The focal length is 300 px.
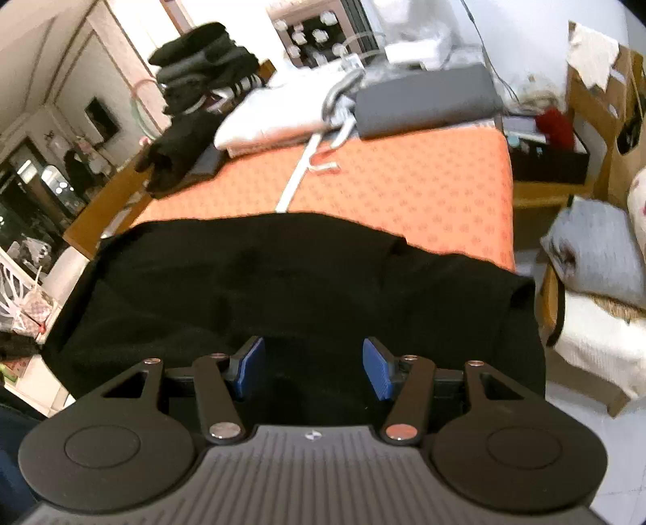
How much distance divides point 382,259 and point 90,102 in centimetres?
466.6

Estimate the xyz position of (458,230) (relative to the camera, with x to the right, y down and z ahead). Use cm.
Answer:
(15.2, -4.2, 29.0)

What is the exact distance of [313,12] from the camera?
2.368 ft

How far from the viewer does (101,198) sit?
732mm

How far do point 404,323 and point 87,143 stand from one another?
17.083ft

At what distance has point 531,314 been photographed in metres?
0.19

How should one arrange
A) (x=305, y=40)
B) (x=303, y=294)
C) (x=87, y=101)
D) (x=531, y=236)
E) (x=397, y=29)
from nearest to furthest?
(x=303, y=294) → (x=397, y=29) → (x=305, y=40) → (x=531, y=236) → (x=87, y=101)

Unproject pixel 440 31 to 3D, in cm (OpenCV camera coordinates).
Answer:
(37.0, -69.9, 61.3)

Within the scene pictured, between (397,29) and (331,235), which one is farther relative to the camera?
(397,29)

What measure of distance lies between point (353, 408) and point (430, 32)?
0.89 m

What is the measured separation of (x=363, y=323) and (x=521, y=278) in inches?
5.36

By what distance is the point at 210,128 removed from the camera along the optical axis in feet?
2.14

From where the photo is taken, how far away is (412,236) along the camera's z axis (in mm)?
308

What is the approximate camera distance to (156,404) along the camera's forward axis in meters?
0.06

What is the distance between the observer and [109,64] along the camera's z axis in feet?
7.38

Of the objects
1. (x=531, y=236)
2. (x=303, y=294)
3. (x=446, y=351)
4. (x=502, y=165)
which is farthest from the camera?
(x=531, y=236)

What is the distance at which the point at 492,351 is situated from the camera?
0.581 feet

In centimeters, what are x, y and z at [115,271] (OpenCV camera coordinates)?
(-39.8, 0.3, 50.8)

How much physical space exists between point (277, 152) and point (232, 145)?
0.343 ft

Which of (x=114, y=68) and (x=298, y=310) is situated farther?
(x=114, y=68)

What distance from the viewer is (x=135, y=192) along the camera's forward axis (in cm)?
83.2

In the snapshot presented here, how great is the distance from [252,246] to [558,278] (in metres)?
0.64

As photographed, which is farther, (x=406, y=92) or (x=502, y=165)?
(x=406, y=92)
